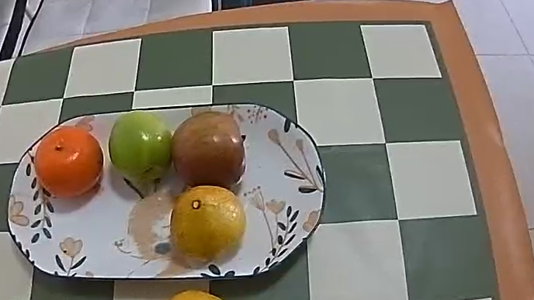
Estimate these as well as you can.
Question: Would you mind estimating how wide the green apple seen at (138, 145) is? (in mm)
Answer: 53 mm

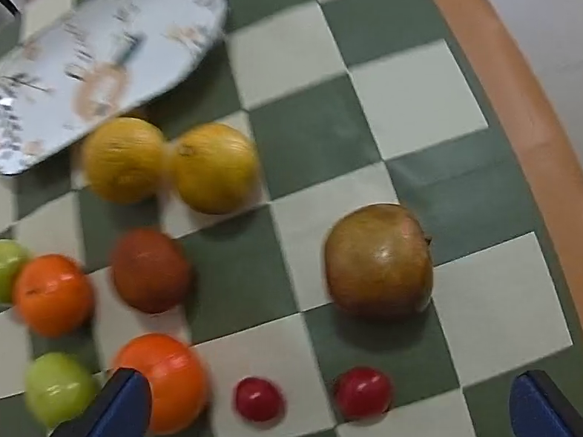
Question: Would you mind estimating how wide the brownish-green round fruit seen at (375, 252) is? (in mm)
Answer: 55 mm

